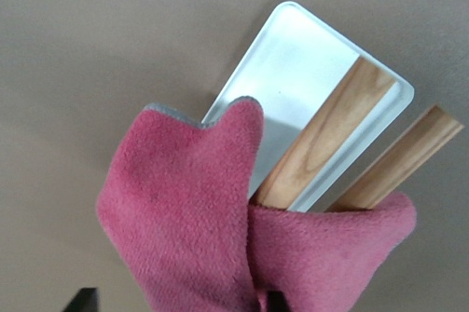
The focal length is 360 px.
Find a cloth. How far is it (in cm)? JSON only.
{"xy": [184, 223], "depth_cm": 14.3}
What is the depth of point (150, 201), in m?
0.15
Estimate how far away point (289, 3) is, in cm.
21.7
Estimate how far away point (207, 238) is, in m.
0.14
